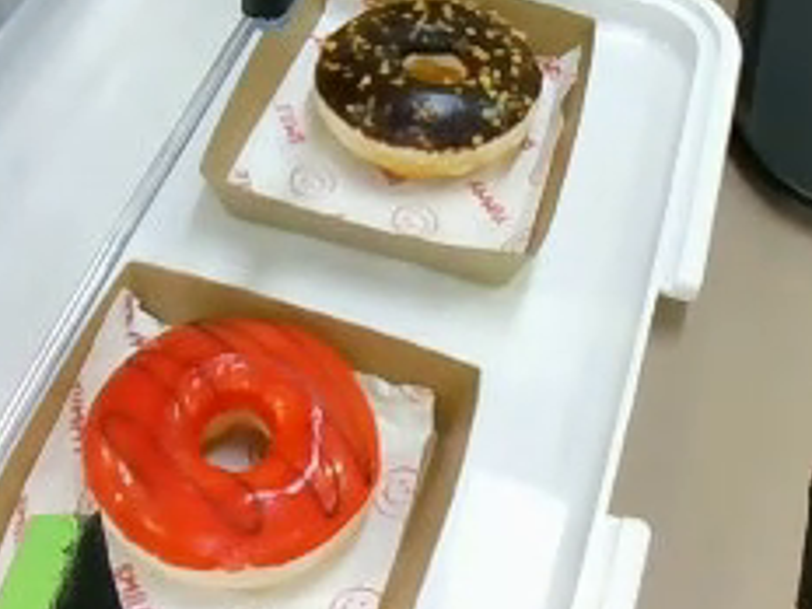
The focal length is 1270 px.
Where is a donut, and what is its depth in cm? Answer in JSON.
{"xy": [208, 383], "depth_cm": 39.9}
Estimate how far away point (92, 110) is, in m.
0.53
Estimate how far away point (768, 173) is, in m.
0.53
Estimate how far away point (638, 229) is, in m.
0.50
